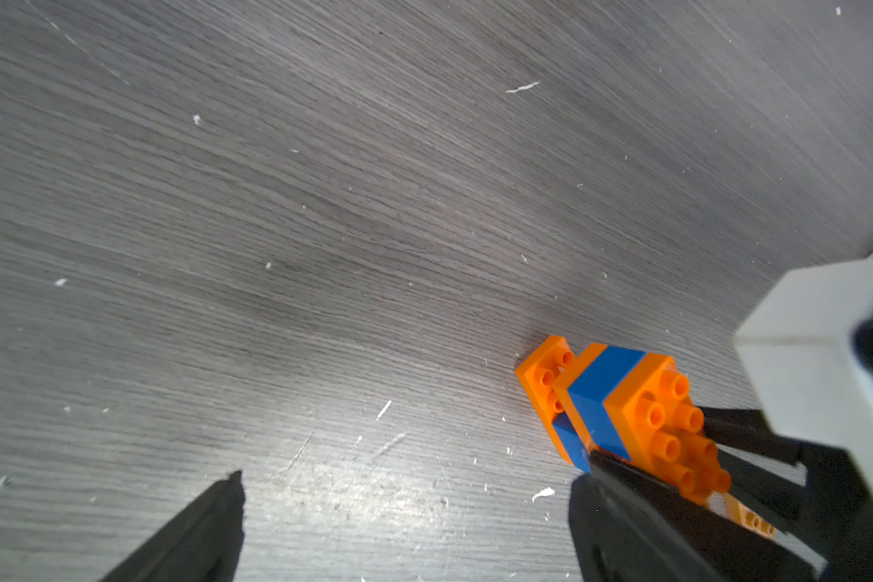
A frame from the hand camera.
What left-right shift would put the TCP in line with the blue brick at (597, 382)? Round it.
Answer: Right 9 centimetres.
How far is the blue brick at (597, 382) in front of your fingers, counting only the gripper's forward direction? Round it.
Answer: Around 6 centimetres.
